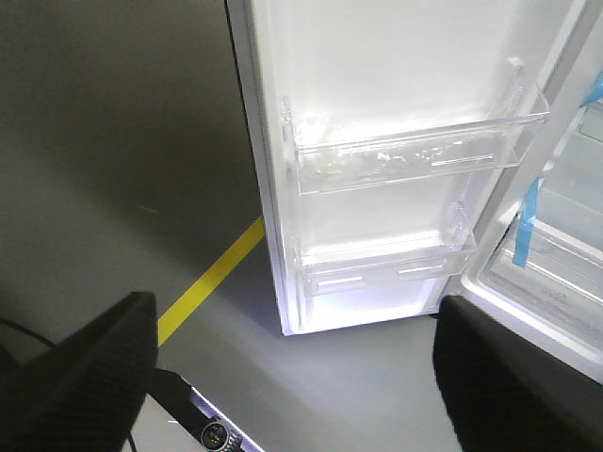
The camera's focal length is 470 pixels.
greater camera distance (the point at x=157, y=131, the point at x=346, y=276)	The point at x=157, y=131
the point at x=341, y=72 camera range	56 cm
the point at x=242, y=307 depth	119 cm
